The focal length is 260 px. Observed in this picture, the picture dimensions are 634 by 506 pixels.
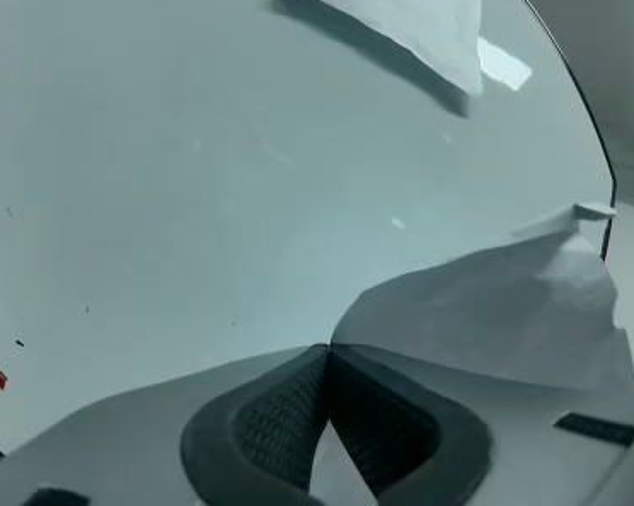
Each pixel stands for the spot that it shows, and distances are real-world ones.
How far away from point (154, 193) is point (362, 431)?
0.502 feet

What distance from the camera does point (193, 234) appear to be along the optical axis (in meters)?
0.139

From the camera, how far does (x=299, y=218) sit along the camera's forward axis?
0.516 ft

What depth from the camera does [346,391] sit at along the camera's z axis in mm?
96

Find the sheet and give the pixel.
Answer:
(512, 314)

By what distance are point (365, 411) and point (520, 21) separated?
52.2cm

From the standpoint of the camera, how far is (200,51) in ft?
0.417

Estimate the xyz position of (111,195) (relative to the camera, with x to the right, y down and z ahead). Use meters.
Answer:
(-0.117, -0.030, 0.122)

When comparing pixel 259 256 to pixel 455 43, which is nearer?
pixel 259 256

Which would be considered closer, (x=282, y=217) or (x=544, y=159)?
(x=282, y=217)

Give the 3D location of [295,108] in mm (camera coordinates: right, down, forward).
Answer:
(-14, -94, 150)

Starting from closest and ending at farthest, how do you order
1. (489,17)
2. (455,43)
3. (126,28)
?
1. (126,28)
2. (455,43)
3. (489,17)

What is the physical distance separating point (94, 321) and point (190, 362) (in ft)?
0.202

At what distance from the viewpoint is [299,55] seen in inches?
5.77

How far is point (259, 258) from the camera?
0.499 ft

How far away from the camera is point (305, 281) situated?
0.162m

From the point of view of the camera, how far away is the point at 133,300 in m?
0.131
